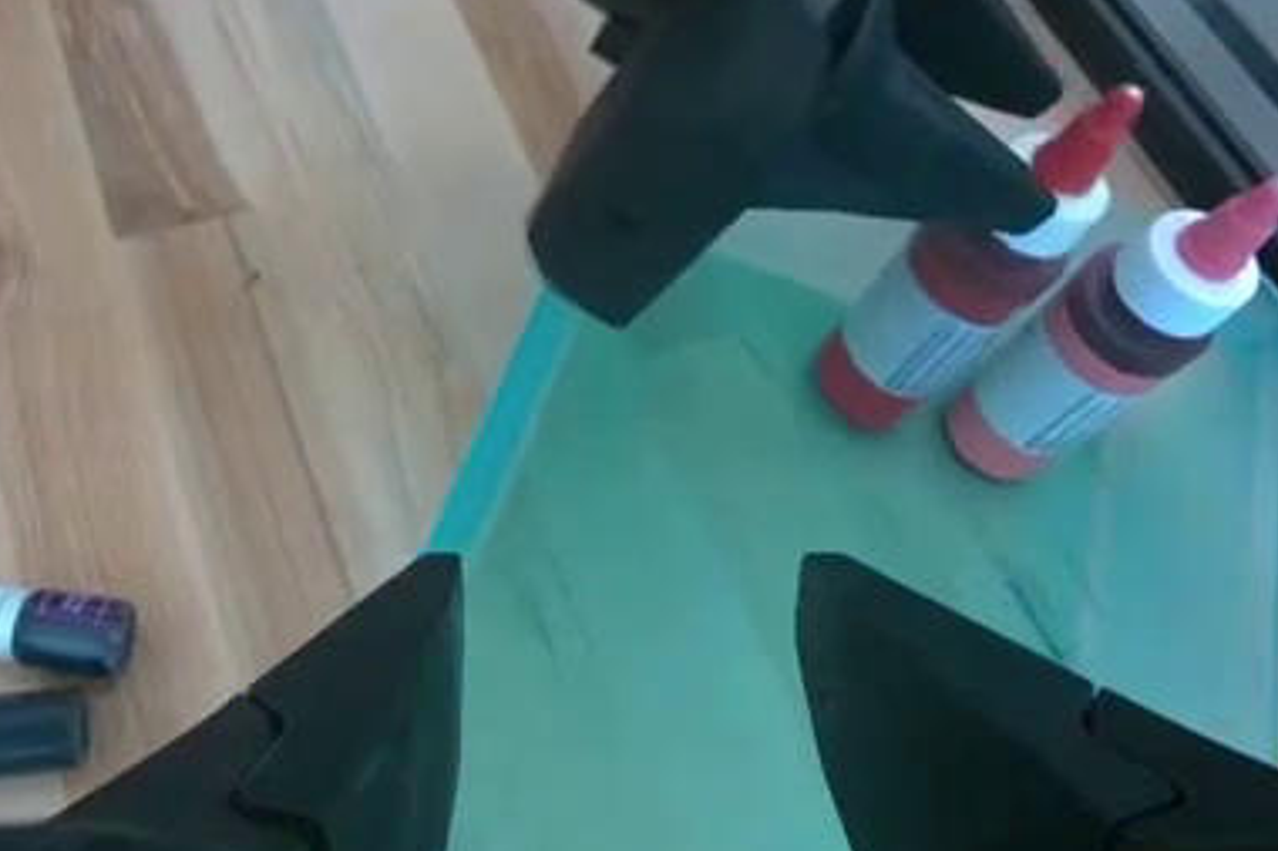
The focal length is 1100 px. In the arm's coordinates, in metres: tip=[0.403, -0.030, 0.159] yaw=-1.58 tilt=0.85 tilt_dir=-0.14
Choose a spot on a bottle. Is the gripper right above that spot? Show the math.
Bottle: at (1165, 284)
Where the gripper would land: (460, 817)
Gap right in the image ≈ 0.147 m
Gap up in the image ≈ 0.105 m
Image right, in the arm's axes = (cos(yaw), sin(yaw)) = (cos(-1.58), sin(-1.58)) = (-0.009, -1.000)
Image up, in the arm's axes = (-sin(yaw), cos(yaw)) = (1.000, -0.009)
Move = gap right × image right + gap up × image up = 0.147 × (-0.009, -1.000) + 0.105 × (1.000, -0.009) = (0.104, -0.148) m
New position = tip + move = (0.403, -0.030) + (0.104, -0.148) = (0.507, -0.178) m
Distance to move = √(0.104² + (-0.148)²) = 0.181 m
Lined up (within 0.02 m)? 0.181 ≥ 0.02, so no
